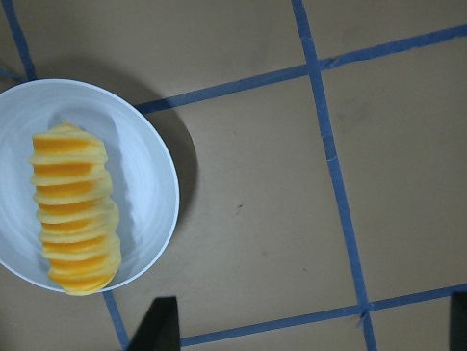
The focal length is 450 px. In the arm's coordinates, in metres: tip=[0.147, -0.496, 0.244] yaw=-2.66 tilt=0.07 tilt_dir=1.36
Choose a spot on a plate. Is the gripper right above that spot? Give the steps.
Plate: at (3, 220)
Going straight down, the gripper lands at: (303, 161)
Offset right in the picture: about -0.285 m
Offset up in the picture: about -0.051 m
Picture right, in the arm's axes = (cos(yaw), sin(yaw)) = (cos(-2.66), sin(-2.66)) = (-0.886, -0.463)
Picture up, in the arm's axes = (-sin(yaw), cos(yaw)) = (0.463, -0.886)
Move = offset right * picture right + offset up * picture up = -0.285 * (-0.886, -0.463) + (-0.051) * (0.463, -0.886) = (0.229, 0.177) m
Target = tip + move = (0.147, -0.496) + (0.229, 0.177) = (0.376, -0.319) m
Length of the move = sqrt(0.229^2 + 0.177^2) = 0.289 m
Lined up (within 0.02 m)? 0.289 >= 0.02, so no
